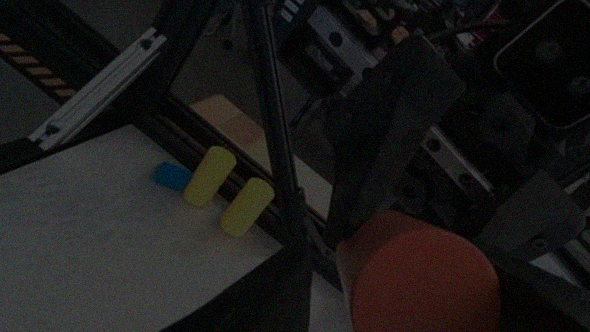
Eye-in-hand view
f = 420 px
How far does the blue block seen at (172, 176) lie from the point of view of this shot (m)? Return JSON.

{"value_m": 0.438}

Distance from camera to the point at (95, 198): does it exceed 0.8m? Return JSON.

{"value": false}

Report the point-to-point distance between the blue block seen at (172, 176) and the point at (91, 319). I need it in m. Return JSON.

{"value_m": 0.165}

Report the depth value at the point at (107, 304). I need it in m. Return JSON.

{"value_m": 0.322}

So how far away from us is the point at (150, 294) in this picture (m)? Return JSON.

{"value_m": 0.346}

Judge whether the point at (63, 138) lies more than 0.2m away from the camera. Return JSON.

{"value": true}

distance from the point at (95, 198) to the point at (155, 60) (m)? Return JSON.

{"value_m": 0.152}

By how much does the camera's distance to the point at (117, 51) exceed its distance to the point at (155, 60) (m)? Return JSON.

{"value_m": 0.075}

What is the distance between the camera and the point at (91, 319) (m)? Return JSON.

{"value_m": 0.307}

